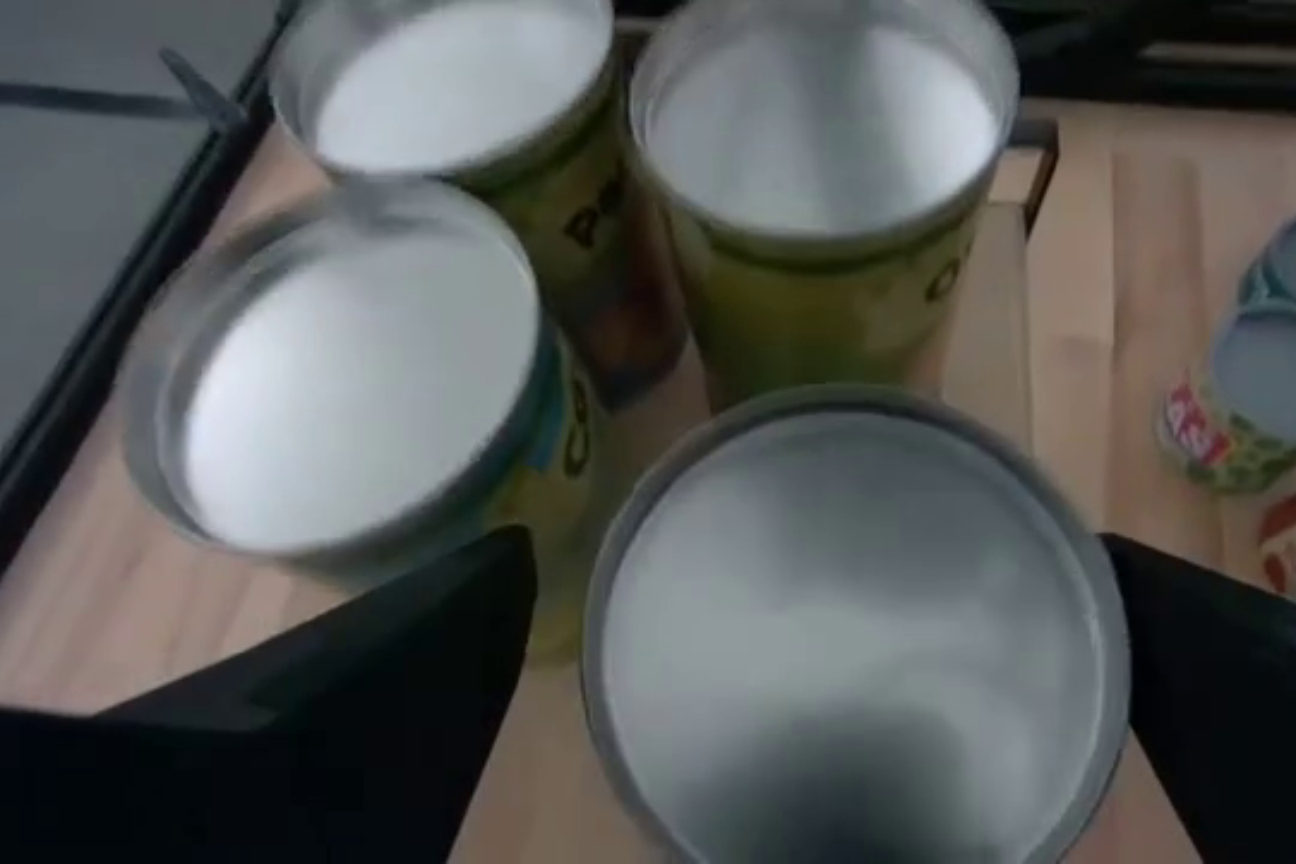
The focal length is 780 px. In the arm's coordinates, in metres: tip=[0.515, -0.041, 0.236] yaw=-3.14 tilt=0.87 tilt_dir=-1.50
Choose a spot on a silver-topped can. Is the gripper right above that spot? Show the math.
Silver-topped can: pixel (850, 630)
Where the gripper would land: (825, 574)
Error right in the image ~ 0.002 m
Error up in the image ~ -0.011 m
Image right, in the arm's axes = (cos(yaw), sin(yaw)) = (cos(-3.14), sin(-3.14)) = (-1.000, -0.002)
Image up, in the arm's axes = (-sin(yaw), cos(yaw)) = (0.002, -1.000)
Move = error right * image right + error up * image up = 0.002 * (-1.000, -0.002) + (-0.011) * (0.002, -1.000) = (-0.002, 0.011) m
Goal = tip + move = (0.515, -0.041) + (-0.002, 0.011) = (0.513, -0.030) m
Length of the move = sqrt((-0.002)**2 + 0.011**2) = 0.011 m
Lined up (within 0.02 m)? 0.011 < 0.02, so yes
